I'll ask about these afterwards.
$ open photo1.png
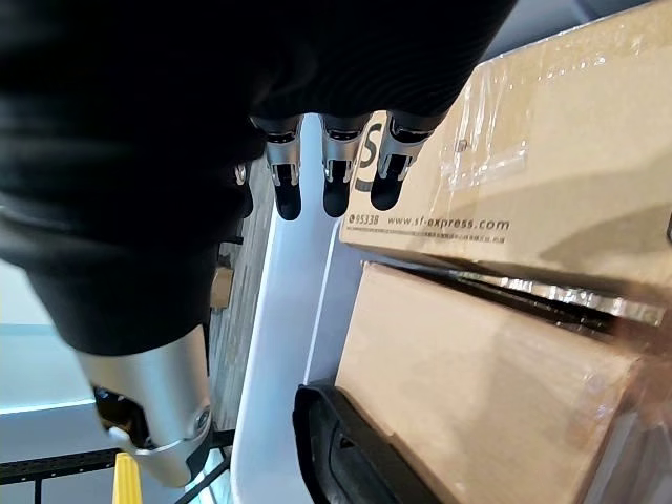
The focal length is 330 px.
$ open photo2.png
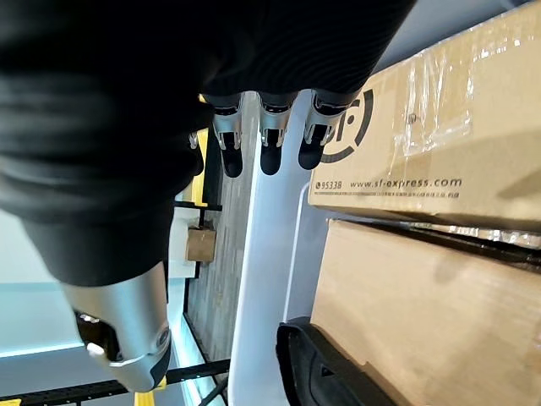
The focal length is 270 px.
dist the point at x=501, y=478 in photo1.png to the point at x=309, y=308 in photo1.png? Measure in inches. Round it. 10 inches
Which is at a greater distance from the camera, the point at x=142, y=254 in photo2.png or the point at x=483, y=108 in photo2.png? The point at x=483, y=108 in photo2.png
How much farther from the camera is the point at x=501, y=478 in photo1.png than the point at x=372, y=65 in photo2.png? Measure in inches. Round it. 5 inches
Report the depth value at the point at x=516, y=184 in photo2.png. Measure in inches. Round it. 7 inches
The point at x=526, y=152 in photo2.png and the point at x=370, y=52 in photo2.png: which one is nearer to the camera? The point at x=370, y=52 in photo2.png
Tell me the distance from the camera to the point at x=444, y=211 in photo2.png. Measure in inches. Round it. 8 inches
